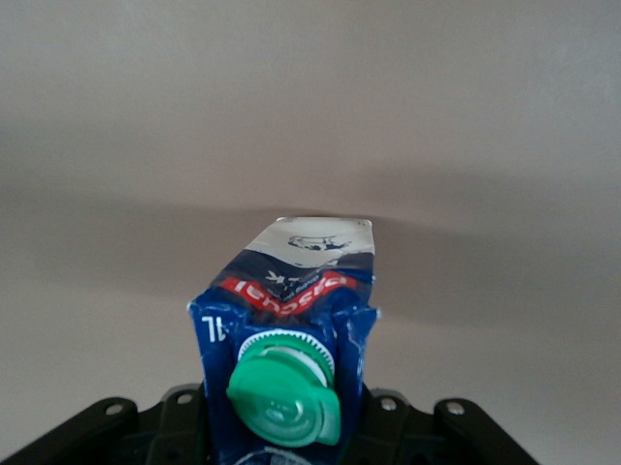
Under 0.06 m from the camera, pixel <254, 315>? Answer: no
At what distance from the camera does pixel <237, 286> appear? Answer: approximately 0.149 m
